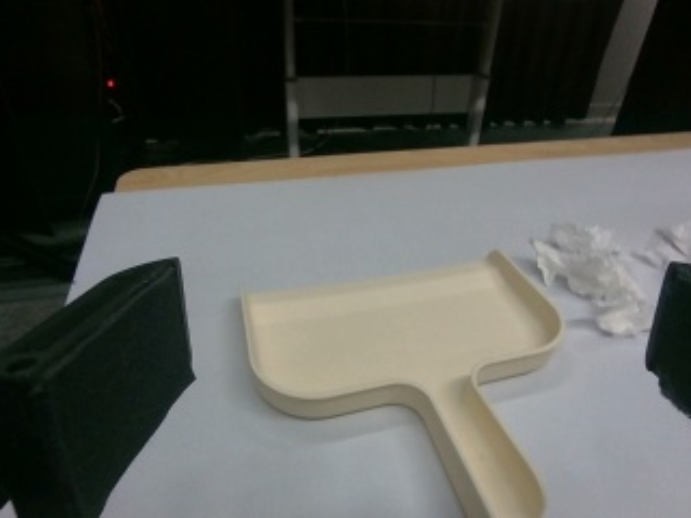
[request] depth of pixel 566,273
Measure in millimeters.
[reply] 316 millimeters.
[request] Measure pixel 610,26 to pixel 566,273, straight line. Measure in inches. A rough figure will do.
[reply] The distance is about 101 inches.
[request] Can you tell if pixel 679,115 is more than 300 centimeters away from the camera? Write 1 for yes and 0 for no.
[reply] 0
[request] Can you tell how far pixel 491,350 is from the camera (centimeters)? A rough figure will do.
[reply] That's 26 centimeters.
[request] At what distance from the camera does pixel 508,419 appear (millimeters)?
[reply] Close to 225 millimeters.
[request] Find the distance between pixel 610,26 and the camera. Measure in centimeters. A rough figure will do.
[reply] Its depth is about 227 centimeters.
